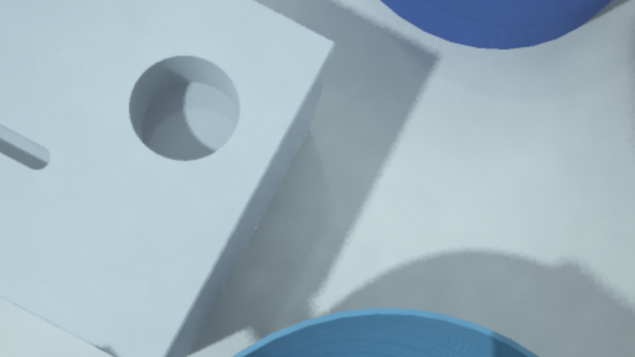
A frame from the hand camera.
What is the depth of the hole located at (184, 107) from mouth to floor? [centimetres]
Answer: 1.6
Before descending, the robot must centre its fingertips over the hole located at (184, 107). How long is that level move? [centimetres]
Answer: 6.5
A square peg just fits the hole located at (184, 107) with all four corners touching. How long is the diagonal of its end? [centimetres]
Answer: 2.4
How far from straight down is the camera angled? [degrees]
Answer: 14
